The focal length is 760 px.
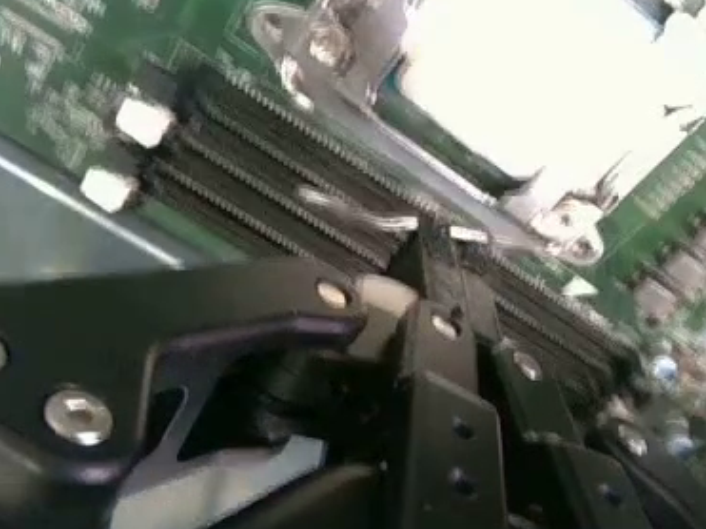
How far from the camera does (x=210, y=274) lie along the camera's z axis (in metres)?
0.102

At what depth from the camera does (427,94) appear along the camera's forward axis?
0.550 ft

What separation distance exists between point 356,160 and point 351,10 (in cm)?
3.7

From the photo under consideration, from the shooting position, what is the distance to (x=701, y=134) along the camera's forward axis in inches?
6.86

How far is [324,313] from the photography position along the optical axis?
107 millimetres

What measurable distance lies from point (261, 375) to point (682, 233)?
129mm

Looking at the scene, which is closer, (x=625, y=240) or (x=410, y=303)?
(x=410, y=303)

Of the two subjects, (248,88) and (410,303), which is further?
(248,88)

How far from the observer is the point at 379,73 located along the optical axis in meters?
0.167

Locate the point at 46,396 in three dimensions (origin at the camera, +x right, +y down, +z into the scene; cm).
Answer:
(-2.9, 1.2, 7.1)

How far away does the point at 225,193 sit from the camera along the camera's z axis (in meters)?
0.192

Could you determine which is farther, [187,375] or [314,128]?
[314,128]

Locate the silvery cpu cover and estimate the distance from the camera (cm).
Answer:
[354, 4], 16.2 cm

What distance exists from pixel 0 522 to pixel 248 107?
0.128 metres

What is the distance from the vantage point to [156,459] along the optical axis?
3.65 inches

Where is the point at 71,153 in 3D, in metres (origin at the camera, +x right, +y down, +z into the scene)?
(-0.070, -0.028, 0.193)

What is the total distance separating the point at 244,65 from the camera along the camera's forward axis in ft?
0.580

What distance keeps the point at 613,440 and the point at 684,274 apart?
0.299 ft
